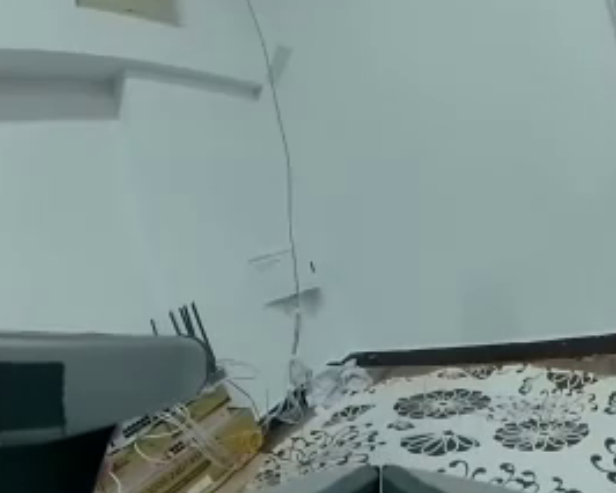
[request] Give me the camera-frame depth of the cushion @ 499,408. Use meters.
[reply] Around 0.290 m
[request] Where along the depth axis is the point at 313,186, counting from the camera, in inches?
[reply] Around 63.0 in
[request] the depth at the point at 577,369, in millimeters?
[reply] Around 921 mm
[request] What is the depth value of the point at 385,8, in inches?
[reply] Around 49.4 in
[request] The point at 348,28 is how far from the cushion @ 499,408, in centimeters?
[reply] Around 151.4 cm
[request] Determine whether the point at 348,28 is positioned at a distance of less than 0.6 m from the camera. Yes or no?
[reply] No
